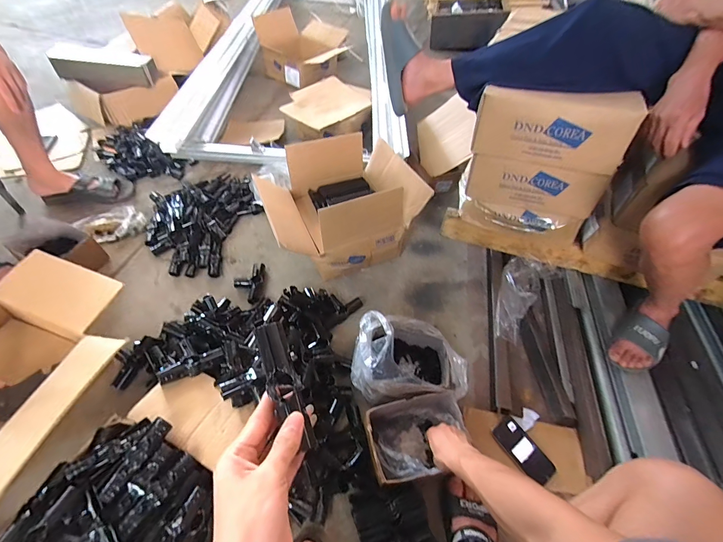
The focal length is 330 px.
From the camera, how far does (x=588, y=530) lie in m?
0.362

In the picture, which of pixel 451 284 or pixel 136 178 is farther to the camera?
pixel 136 178

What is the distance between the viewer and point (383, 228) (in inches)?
39.45

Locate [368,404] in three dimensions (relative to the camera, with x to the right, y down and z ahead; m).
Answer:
(0.016, 0.323, 0.807)

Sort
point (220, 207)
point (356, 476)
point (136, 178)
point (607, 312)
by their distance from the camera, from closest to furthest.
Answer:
1. point (356, 476)
2. point (607, 312)
3. point (220, 207)
4. point (136, 178)

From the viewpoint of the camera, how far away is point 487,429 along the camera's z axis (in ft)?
2.605

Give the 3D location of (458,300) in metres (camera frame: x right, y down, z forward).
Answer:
(0.300, 0.093, 1.032)

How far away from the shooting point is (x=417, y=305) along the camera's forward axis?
1.024 m

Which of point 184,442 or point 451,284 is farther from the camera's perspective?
point 451,284

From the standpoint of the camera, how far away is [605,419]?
0.812 m

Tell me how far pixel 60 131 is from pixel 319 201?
1244 mm

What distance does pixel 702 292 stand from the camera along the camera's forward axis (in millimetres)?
931

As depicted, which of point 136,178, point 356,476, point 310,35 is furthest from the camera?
point 310,35

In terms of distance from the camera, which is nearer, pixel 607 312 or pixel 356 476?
pixel 356 476

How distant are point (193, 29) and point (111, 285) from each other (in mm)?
1616

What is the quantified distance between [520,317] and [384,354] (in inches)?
17.60

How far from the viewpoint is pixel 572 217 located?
88.0 centimetres

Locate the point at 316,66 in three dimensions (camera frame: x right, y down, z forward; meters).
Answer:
(-0.250, -1.133, 1.846)

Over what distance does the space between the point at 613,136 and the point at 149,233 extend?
1.304 m

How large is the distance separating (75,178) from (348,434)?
48.84 inches

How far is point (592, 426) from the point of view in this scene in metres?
0.797

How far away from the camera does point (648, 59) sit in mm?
748

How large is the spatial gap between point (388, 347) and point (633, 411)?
0.600m
